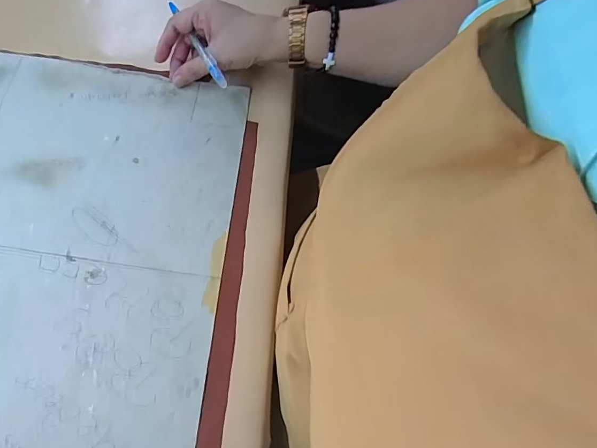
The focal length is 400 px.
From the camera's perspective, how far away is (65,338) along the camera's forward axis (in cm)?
31.5

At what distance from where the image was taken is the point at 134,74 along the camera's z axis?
42.6 cm

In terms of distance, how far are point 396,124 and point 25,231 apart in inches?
13.11

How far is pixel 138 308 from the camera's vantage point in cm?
33.7

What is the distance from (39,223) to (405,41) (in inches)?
15.30

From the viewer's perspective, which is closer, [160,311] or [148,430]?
[148,430]

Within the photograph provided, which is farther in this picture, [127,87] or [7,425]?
[127,87]

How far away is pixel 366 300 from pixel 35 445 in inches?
11.19

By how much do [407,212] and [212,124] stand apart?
0.925ft

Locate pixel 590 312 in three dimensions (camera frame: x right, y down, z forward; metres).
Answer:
(0.087, 0.027, 0.142)

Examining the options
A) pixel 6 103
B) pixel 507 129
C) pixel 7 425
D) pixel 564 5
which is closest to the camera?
pixel 507 129

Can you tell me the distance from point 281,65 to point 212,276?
0.783 ft

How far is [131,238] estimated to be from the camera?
1.177 feet

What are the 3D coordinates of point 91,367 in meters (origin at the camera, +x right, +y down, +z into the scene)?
(-0.174, 0.120, 0.311)

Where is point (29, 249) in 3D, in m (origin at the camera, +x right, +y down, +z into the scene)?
(-0.248, 0.023, 0.333)

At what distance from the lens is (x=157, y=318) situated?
33.7 cm

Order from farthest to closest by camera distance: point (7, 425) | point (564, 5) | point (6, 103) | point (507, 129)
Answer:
1. point (6, 103)
2. point (7, 425)
3. point (564, 5)
4. point (507, 129)

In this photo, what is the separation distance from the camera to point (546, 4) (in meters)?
0.20

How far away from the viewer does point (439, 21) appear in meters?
0.40

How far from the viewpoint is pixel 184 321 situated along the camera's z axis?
0.34 metres

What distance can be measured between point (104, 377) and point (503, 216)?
305 mm

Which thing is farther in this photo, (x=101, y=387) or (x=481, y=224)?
(x=101, y=387)

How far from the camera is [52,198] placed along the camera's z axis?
35.6cm
